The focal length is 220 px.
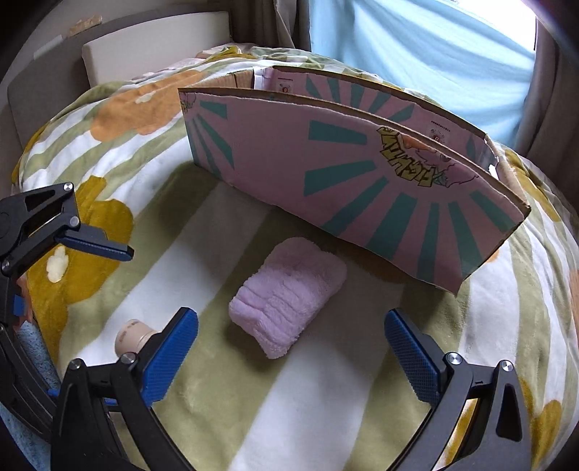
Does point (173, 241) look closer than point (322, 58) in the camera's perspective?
Yes

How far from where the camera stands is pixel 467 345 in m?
0.134

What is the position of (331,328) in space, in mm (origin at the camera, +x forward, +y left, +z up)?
(152, -30, -58)

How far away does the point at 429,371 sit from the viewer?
0.062 metres

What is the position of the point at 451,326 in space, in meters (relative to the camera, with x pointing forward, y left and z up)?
(0.147, -0.142, -0.068)

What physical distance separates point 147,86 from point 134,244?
0.456 metres

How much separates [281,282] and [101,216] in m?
0.235

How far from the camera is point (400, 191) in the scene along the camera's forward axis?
0.123m

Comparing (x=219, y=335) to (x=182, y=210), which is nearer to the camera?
(x=219, y=335)

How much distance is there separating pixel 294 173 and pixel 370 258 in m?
0.095

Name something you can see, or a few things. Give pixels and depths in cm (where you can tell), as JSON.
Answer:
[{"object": "pale blue curtain", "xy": [416, 51]}, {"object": "open pink cardboard box", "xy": [344, 174], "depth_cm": 14.0}, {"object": "folded lilac towel", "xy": [290, 294], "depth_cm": 13.4}, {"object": "flowered blanket", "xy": [224, 380], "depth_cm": 12.4}]

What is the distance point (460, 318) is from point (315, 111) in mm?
204

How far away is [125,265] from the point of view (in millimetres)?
171

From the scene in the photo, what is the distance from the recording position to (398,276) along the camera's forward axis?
175 millimetres

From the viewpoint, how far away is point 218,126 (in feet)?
0.562

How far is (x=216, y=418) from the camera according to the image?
10.5 centimetres

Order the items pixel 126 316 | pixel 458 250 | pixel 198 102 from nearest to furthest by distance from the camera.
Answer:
1. pixel 458 250
2. pixel 126 316
3. pixel 198 102

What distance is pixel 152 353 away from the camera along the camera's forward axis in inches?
2.69
